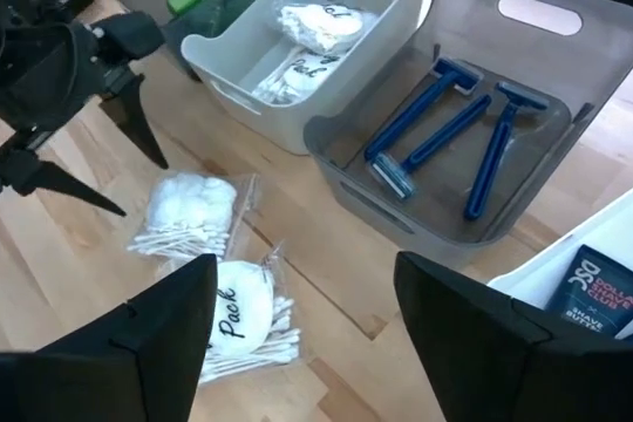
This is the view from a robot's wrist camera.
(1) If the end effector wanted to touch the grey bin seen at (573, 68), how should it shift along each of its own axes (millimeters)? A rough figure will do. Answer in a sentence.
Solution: Head 208 millimetres to the right, 55 millimetres up and 204 millimetres forward.
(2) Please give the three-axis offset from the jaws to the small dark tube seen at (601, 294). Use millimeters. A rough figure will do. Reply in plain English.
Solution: To get to the small dark tube seen at (601, 294): 188 millimetres to the right, 75 millimetres down and 104 millimetres forward.
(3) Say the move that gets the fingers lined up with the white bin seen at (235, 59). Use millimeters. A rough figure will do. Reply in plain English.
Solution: 55 millimetres to the left and 62 millimetres up to line up with the white bin seen at (235, 59).
